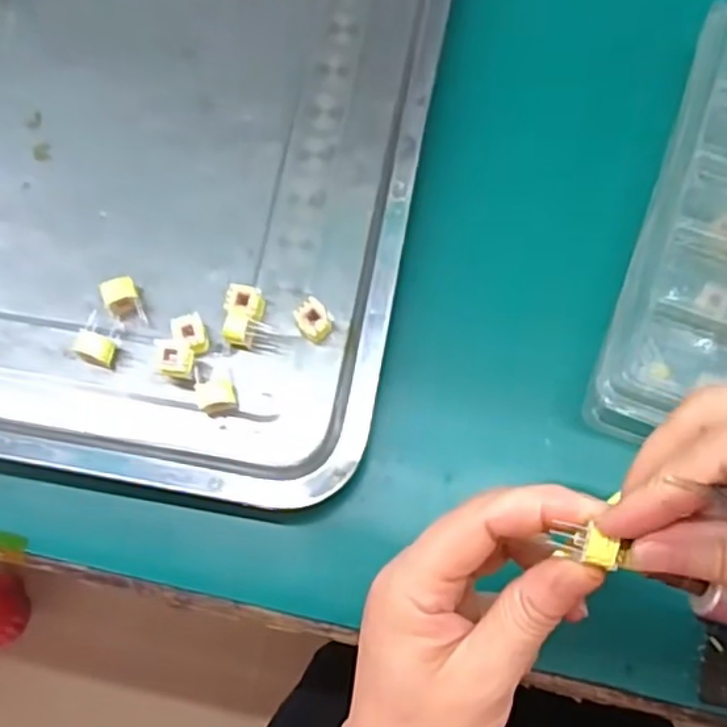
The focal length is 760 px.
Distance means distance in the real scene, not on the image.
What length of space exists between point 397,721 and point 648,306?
0.672ft

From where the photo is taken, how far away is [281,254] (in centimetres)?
39.0

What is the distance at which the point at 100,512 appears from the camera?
1.164ft

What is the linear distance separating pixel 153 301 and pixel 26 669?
2.554 ft

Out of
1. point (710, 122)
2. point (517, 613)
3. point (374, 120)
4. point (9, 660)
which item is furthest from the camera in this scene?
point (9, 660)

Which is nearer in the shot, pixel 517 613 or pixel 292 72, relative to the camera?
pixel 517 613

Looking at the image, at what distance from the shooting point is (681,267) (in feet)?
1.139

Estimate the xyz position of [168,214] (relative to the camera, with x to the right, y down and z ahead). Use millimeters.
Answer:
(-95, -70, 400)

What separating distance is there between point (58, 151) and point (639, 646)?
0.374 metres

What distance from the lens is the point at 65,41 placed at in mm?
431

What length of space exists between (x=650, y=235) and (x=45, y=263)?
289mm

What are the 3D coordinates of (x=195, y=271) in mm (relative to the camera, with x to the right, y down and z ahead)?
(-81, -41, 389)

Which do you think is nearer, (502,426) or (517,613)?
(517,613)

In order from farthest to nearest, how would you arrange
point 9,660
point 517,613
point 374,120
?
point 9,660, point 374,120, point 517,613

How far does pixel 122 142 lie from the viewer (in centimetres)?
41.5

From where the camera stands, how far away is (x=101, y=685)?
91.7 centimetres

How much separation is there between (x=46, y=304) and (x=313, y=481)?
15.9 cm

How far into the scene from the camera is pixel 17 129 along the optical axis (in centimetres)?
41.3

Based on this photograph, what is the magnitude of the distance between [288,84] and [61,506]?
242mm

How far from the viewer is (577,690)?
32.8 centimetres

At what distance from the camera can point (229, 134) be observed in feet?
1.358

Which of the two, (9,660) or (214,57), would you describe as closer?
(214,57)

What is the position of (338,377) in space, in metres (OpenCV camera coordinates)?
(-0.010, 0.010, 0.366)
